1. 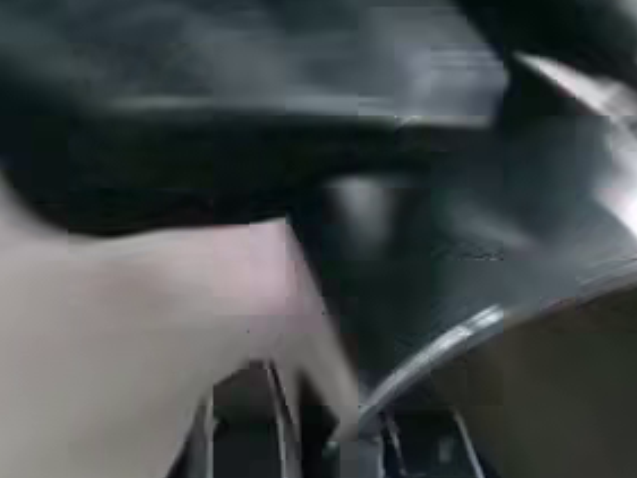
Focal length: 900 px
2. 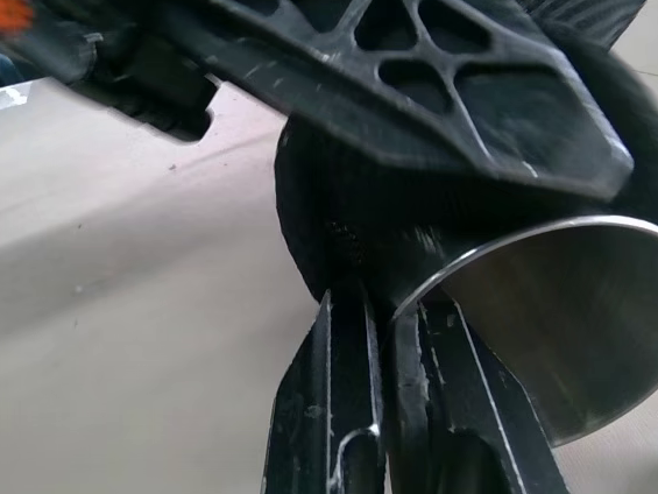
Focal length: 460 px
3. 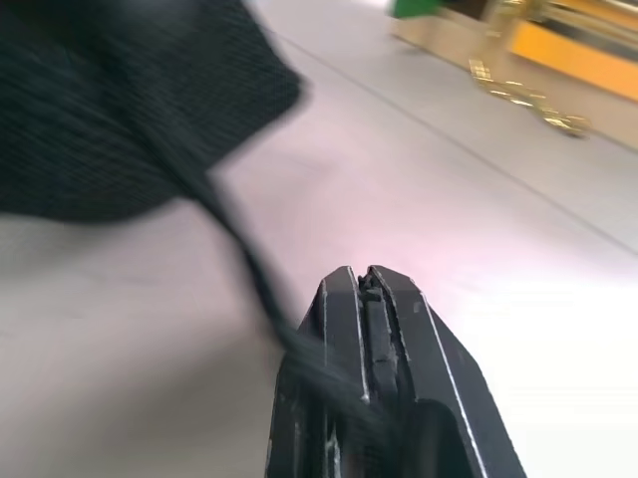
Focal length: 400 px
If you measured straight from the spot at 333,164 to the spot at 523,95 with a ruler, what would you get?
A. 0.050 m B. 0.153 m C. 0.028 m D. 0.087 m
B
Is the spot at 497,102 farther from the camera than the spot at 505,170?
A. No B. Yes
B
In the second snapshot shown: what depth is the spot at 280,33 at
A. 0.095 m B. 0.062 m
B
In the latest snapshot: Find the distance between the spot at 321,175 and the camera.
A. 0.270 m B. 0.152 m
B
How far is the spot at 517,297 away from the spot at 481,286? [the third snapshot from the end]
0.003 m.
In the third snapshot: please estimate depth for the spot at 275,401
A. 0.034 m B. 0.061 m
B
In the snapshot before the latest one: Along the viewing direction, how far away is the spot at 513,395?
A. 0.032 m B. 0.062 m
B
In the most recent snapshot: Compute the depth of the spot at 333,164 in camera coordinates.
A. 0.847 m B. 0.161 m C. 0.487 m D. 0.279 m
B
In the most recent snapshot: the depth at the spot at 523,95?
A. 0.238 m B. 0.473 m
A
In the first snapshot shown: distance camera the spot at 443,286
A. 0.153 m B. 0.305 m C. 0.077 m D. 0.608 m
C
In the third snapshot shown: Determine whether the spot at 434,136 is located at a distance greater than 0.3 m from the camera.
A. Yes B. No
B
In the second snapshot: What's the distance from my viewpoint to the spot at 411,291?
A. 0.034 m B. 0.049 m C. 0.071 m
C
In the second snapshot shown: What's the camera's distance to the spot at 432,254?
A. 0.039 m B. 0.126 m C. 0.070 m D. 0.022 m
C
